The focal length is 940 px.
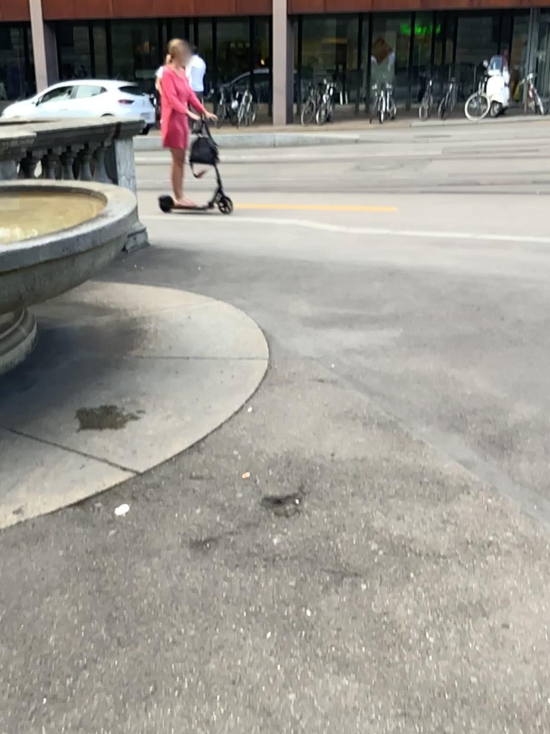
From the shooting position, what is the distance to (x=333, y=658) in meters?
2.50

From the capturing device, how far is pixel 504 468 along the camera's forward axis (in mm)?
3654

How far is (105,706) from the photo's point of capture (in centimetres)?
231

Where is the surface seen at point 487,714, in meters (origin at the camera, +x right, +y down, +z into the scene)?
(0.51, 0.84, 2.27)

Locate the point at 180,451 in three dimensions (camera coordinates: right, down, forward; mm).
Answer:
(-386, 342, 3804)

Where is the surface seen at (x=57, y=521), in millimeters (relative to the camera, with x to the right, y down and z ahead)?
(-755, 535, 3227)

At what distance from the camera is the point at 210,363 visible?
4851mm

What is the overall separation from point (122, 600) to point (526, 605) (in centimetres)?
118

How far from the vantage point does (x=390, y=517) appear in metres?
3.28

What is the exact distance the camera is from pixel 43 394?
4379 mm

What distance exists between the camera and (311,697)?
234 cm

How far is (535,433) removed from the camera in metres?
4.00

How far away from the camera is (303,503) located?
11.1ft
